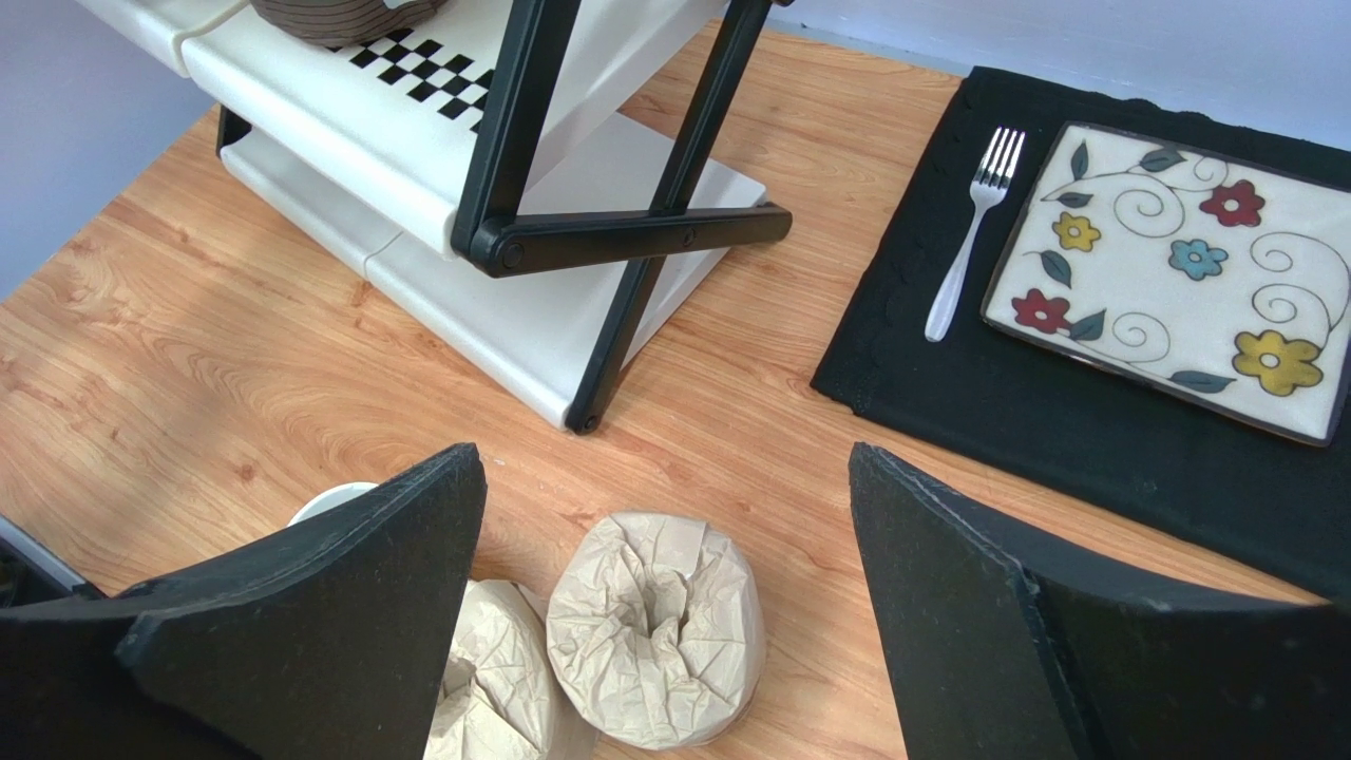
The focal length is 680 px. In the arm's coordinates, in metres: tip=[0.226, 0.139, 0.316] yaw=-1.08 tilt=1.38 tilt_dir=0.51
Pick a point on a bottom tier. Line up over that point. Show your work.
Bottom tier: at (518, 323)
Spot straight below the gripper: (710, 607)
Offset right in the picture ≈ -0.141 m
Offset up in the picture ≈ 0.222 m
Picture right, in the arm's axes = (cos(yaw), sin(yaw)) = (cos(-1.08), sin(-1.08)) = (0.471, -0.882)
Picture up, in the arm's axes = (-sin(yaw), cos(yaw)) = (0.882, 0.471)
Move = offset right × picture right + offset up × picture up = -0.141 × (0.471, -0.882) + 0.222 × (0.882, 0.471) = (0.129, 0.229) m
New position = tip + move = (0.226, 0.139) + (0.129, 0.229) = (0.355, 0.368) m
Length of the move = √(0.129² + 0.229²) = 0.263 m
Lined up before moving (within 0.02 m)? 0.263 ≥ 0.02, so no
